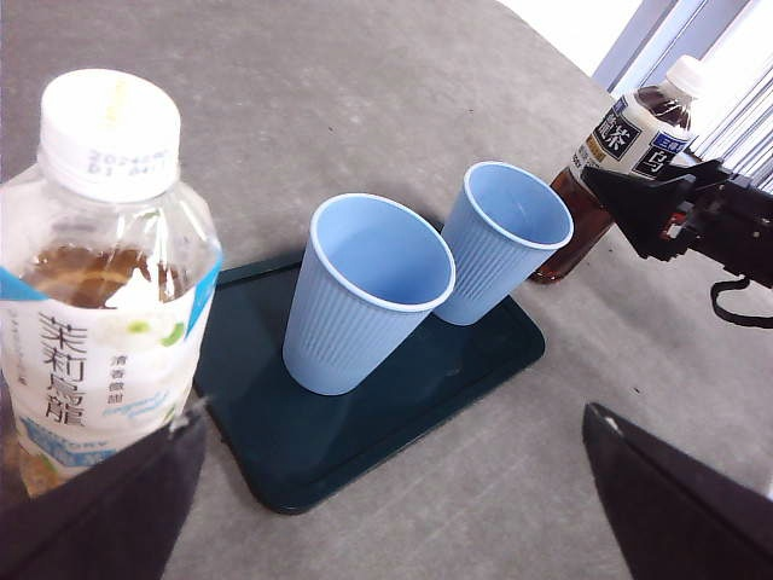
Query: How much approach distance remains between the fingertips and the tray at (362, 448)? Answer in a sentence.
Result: Moving straight along its axis, the tool tip reaches the level of the tray at (362, 448) after 17.3 centimeters.
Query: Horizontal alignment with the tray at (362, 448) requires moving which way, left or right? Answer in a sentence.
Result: With the gripper as reference, the tray at (362, 448) sits to the left.
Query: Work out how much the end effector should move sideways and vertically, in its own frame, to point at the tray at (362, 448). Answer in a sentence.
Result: To line the gripper up with the tray at (362, 448) in its own frame, it should move 2.1 centimeters left and 13.5 centimeters down.
